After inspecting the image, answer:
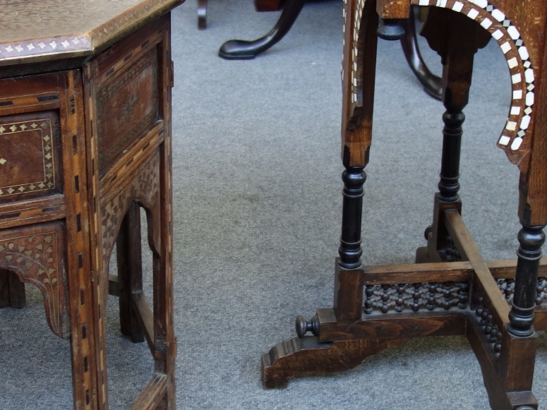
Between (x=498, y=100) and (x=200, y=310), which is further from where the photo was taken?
(x=498, y=100)

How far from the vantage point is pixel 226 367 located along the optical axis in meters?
2.33

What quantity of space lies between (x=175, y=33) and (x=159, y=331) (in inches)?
85.2

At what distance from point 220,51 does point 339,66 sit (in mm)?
412

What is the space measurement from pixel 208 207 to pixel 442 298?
0.81 meters

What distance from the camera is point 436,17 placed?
2.36 metres

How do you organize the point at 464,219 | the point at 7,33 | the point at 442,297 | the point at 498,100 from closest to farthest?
the point at 7,33 < the point at 442,297 < the point at 464,219 < the point at 498,100

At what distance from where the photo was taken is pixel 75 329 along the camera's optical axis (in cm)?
175

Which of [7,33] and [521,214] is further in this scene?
[521,214]

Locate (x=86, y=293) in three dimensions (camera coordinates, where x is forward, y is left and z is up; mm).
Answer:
(1722, 287, -136)

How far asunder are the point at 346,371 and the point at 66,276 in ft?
2.67

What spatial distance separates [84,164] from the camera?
162 centimetres

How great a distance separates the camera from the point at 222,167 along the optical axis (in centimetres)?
312

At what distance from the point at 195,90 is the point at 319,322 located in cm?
150

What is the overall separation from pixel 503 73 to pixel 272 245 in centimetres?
139

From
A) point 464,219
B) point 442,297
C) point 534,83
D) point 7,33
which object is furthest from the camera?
point 464,219

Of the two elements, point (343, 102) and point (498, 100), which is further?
point (498, 100)

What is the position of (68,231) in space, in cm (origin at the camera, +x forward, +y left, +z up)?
(166, 30, -4)

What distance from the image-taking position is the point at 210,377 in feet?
7.56

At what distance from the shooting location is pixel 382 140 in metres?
3.27

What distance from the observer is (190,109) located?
3464mm

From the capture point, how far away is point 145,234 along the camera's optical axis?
283 cm

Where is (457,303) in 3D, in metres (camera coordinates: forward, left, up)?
(2.33, -0.37, -0.20)
